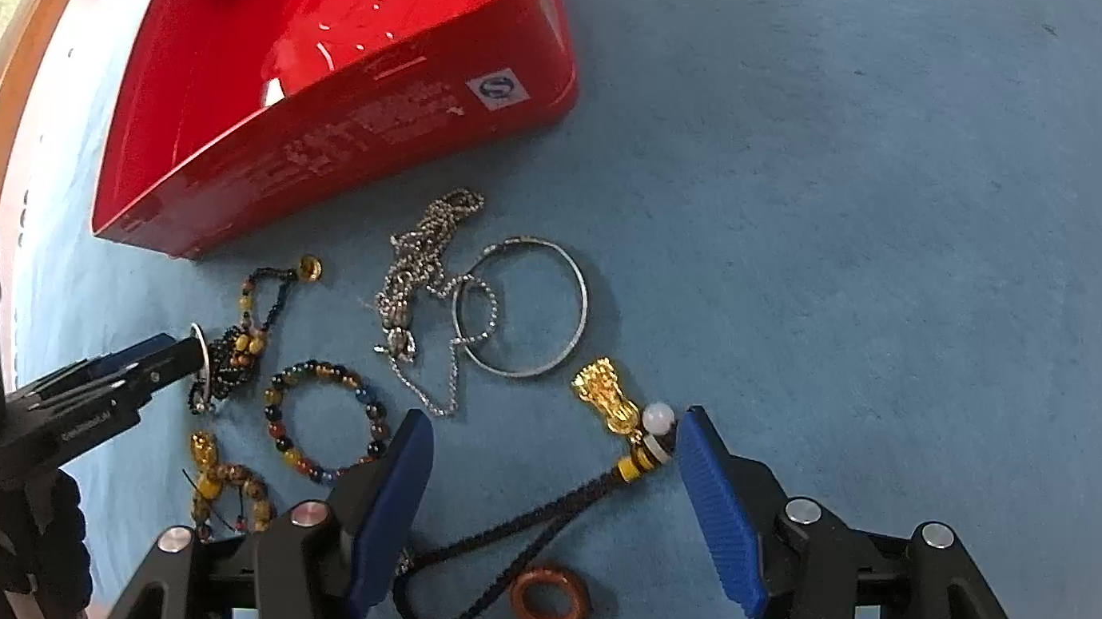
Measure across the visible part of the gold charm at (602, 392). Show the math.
Actual size ≈ 2.8 cm
Endpoints: (585, 366), (633, 437)
Size in the image = sqrt((633 - 585)^2 + (437 - 366)^2) = 86 px
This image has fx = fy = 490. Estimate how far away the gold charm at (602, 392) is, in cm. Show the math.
Distance from the camera = focal length * actual size / size in the image = 490 * 2.8 / 86 = 16.0 cm
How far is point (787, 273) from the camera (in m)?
0.147
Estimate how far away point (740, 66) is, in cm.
15.8
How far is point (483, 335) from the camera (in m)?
0.169
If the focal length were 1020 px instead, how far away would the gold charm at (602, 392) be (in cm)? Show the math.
Distance from the camera = focal length * actual size / size in the image = 1020 * 2.8 / 86 = 33.2 cm
